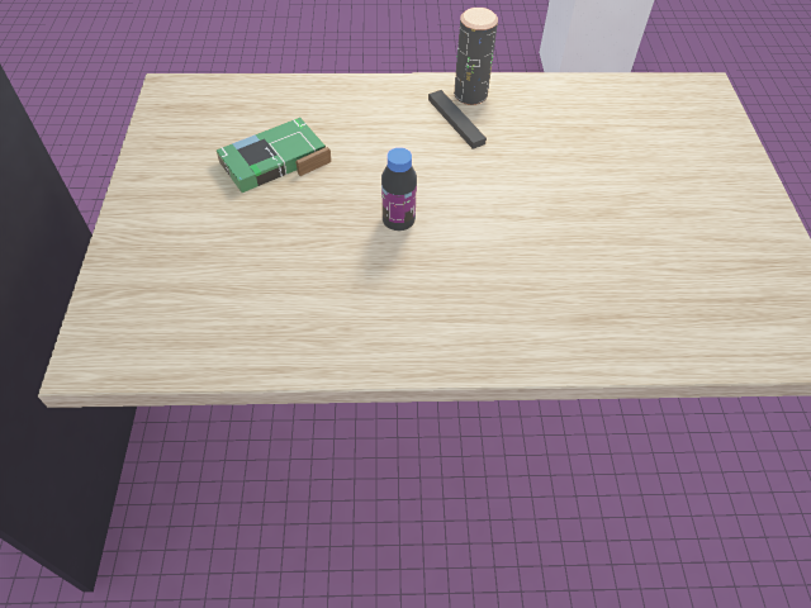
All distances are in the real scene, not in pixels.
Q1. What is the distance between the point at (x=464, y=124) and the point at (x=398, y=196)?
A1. 0.229 m

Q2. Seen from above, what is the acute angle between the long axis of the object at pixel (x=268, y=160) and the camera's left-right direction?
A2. 34 deg

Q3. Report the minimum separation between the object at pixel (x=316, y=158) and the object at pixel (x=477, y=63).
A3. 0.233 m

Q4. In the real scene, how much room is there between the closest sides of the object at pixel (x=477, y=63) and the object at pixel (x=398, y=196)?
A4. 0.238 m

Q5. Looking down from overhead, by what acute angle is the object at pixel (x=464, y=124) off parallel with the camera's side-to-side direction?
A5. 61 deg

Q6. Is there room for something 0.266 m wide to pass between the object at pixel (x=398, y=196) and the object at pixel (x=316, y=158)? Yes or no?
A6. no

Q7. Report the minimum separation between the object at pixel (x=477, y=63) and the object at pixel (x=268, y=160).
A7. 0.234 m

